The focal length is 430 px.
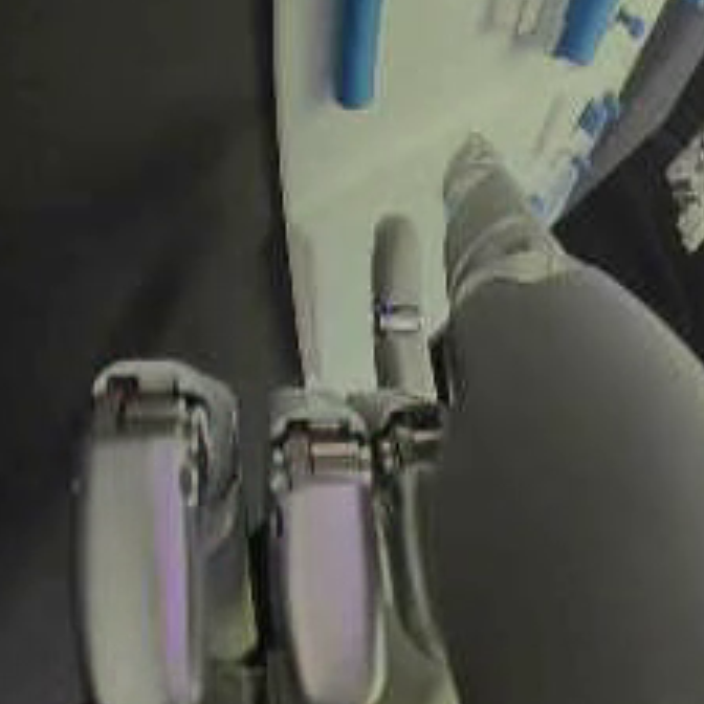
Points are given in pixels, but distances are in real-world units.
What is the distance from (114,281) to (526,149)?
276mm

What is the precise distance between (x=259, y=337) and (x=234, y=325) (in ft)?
0.073

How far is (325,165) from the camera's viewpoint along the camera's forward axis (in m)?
0.173

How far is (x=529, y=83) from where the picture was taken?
8.81 inches

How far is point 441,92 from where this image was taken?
0.610ft

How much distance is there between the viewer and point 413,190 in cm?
22.5

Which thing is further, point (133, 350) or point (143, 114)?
point (133, 350)

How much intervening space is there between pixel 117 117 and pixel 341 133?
3.46 inches

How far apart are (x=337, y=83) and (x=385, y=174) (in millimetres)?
67

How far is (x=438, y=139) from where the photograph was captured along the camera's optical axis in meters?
0.209

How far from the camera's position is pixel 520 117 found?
0.806ft

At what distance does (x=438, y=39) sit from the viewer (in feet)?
0.525

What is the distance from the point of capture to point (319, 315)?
24.5cm

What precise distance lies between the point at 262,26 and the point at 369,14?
0.033 meters

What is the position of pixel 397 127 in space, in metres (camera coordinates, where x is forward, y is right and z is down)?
(0.184, 0.018, -0.082)

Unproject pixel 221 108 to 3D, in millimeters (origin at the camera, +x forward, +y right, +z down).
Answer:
(127, -44, -60)

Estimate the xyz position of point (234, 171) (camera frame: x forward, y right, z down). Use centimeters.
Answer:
(14.7, -4.4, -5.0)

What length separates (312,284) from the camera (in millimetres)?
222
